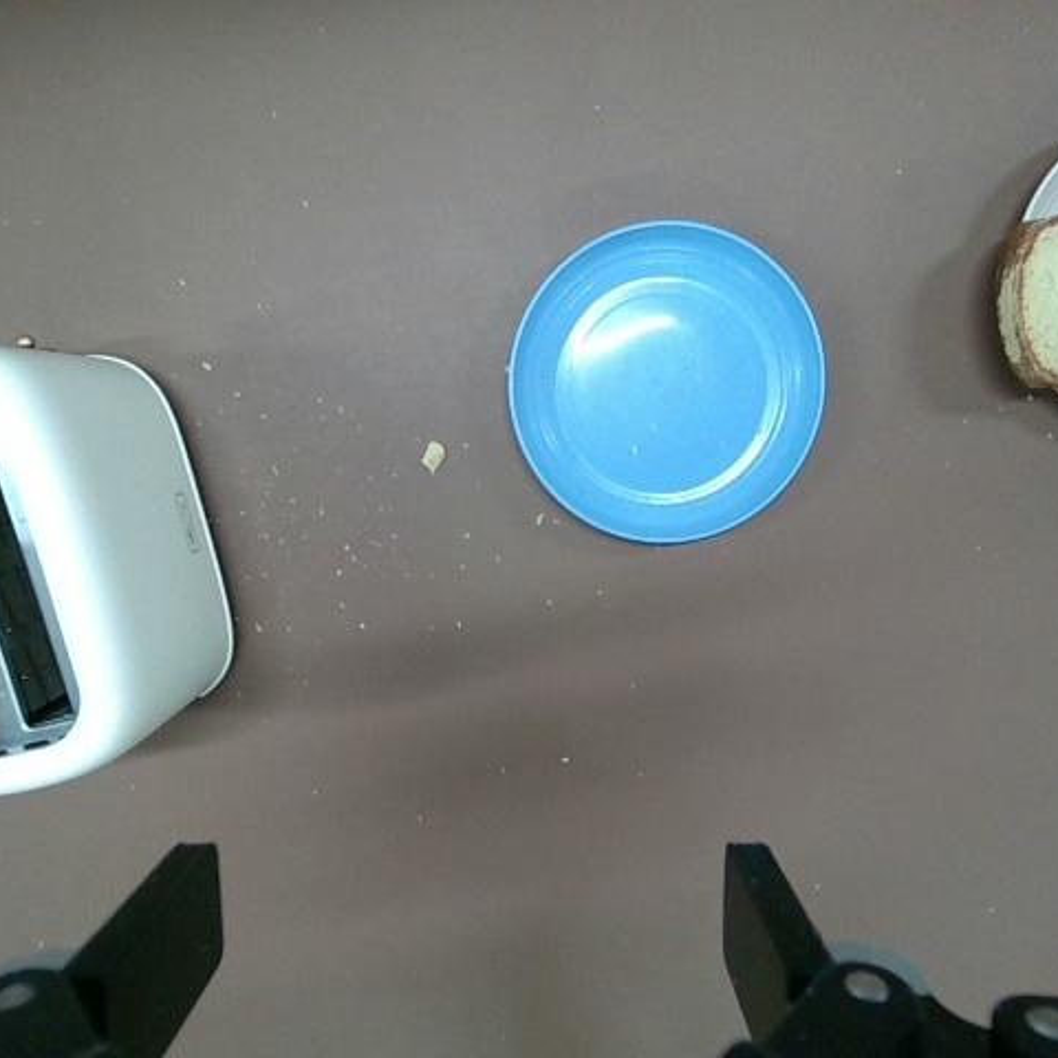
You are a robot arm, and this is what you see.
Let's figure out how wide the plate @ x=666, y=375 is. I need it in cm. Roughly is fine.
around 20 cm
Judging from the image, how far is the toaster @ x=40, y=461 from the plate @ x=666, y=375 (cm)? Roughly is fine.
around 36 cm
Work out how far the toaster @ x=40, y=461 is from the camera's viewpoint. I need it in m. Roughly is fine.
around 0.40 m
